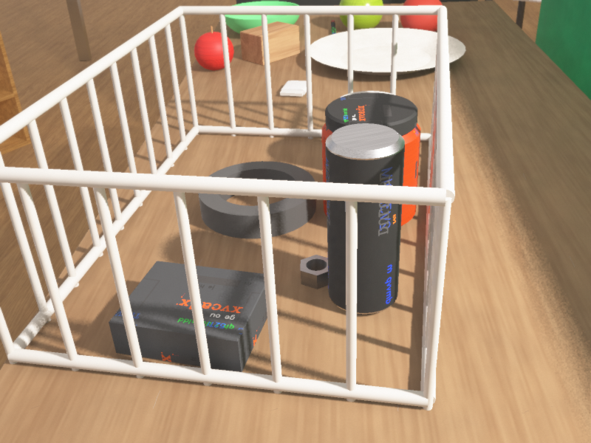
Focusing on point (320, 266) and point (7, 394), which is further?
point (320, 266)

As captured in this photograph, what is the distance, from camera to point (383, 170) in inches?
16.36

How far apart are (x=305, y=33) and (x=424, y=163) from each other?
0.192m

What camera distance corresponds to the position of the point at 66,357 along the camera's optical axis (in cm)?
43.7

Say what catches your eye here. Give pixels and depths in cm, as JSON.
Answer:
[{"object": "box", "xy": [173, 320], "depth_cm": 43.6}, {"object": "plate", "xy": [379, 50], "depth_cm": 105.2}]

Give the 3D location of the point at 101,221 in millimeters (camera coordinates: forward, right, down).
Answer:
(370, -112, 0)

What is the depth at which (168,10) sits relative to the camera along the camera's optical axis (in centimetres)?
429.6

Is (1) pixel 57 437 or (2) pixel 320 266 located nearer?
(1) pixel 57 437

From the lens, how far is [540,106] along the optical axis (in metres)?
0.821

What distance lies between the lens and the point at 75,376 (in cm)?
43.6

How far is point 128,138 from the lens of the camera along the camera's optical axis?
602mm

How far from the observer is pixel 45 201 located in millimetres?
2022

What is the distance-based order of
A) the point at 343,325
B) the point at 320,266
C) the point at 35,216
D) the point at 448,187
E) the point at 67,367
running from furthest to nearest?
the point at 320,266 → the point at 343,325 → the point at 67,367 → the point at 35,216 → the point at 448,187

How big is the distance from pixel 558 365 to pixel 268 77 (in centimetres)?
45.3

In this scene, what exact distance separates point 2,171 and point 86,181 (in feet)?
0.169

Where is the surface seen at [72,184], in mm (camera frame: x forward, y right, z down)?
(359, -125, -20)

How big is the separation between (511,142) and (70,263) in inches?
19.39

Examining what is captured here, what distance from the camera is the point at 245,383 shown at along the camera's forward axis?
413 millimetres
